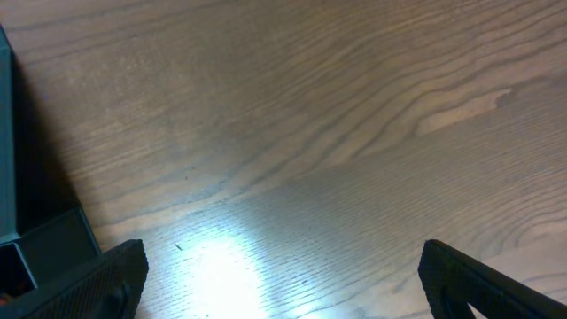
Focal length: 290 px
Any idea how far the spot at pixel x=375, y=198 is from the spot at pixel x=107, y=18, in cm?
33.6 cm

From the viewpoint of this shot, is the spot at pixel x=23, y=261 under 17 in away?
yes

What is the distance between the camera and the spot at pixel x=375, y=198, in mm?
330 mm

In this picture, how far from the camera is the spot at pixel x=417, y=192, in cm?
33.4 cm

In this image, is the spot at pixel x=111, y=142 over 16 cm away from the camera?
yes

